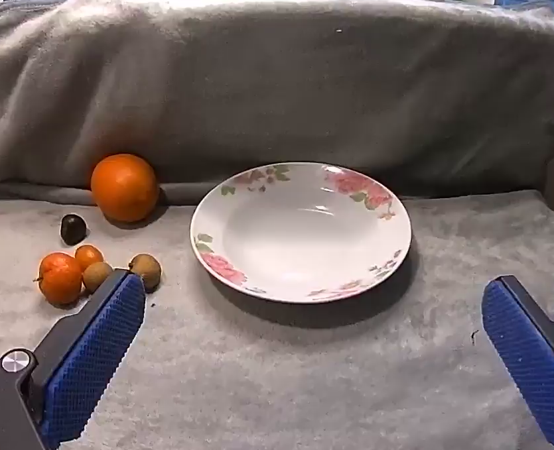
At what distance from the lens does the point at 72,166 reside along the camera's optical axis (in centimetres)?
39.4

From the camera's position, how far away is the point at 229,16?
1.015 ft

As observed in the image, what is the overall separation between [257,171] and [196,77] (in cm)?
11.0

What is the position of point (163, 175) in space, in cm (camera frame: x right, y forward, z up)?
(-11.6, 40.5, 4.8)

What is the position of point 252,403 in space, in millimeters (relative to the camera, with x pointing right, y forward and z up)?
(-17, 237, -111)

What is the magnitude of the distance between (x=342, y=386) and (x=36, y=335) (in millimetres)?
227

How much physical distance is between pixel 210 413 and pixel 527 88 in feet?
1.270

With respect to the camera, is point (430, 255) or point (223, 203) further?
point (223, 203)

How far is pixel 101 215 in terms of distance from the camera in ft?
1.288

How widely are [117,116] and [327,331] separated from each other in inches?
10.41

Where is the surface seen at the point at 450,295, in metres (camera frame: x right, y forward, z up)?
(0.133, 0.297, -0.059)

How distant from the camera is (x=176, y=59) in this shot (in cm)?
32.0

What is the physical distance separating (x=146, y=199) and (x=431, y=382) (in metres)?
0.283

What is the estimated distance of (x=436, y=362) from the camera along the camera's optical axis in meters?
0.250

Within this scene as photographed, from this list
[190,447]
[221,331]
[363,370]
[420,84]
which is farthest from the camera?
[420,84]

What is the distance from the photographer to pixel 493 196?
1.283ft

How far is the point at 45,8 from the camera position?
0.324 m

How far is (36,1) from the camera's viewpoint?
323 millimetres

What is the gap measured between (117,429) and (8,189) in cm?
33.2

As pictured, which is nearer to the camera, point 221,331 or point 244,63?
point 221,331

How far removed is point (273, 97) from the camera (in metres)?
0.349

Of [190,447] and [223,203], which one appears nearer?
[190,447]

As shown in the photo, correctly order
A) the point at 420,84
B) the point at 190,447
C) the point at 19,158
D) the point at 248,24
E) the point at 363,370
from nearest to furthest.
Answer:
the point at 190,447
the point at 363,370
the point at 248,24
the point at 420,84
the point at 19,158
